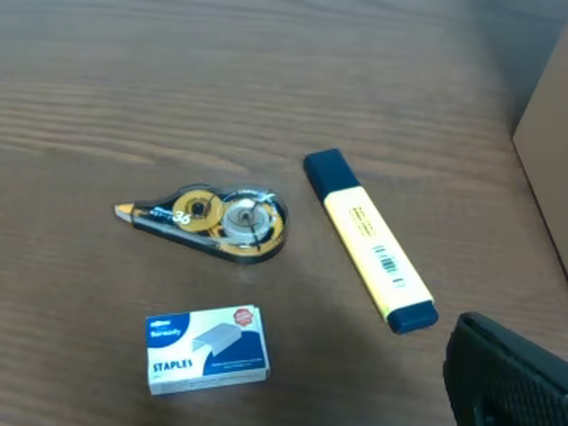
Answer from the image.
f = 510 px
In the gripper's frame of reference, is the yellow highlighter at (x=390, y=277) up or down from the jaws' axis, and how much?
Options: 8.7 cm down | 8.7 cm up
8.7 cm down
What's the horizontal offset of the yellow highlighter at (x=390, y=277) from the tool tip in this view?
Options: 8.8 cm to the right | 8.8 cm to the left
8.8 cm to the right
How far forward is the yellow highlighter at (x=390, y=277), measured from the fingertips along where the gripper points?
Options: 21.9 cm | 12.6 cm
12.6 cm
